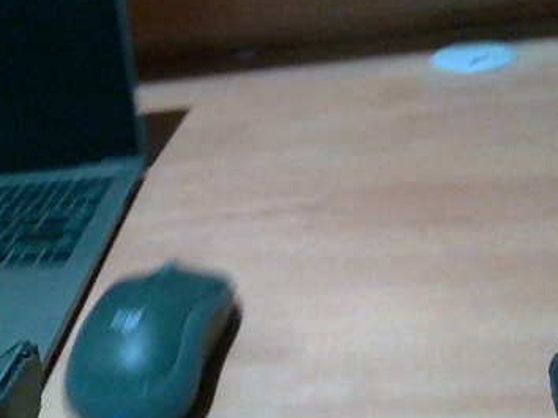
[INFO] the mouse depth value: 24 centimetres
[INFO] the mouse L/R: Left
